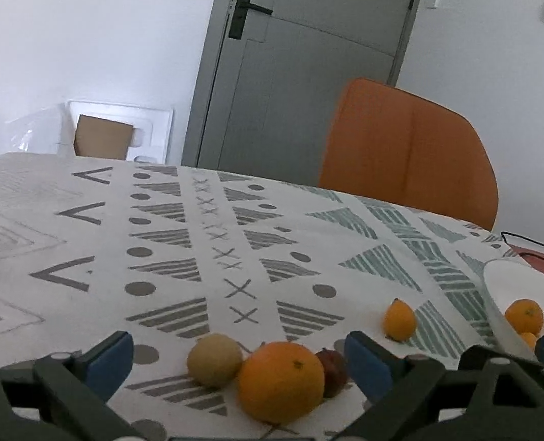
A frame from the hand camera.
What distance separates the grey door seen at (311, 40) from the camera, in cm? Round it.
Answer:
150 cm from the camera.
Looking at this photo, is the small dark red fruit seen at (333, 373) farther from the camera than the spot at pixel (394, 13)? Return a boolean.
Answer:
False
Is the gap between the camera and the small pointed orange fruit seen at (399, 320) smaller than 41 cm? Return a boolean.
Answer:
True
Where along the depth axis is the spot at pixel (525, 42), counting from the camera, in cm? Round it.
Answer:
I'd estimate 93 cm.
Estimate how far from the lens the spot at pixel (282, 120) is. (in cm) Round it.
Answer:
The spot at pixel (282, 120) sits about 164 cm away.
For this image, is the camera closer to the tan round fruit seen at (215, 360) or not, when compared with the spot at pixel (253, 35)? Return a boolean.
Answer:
True
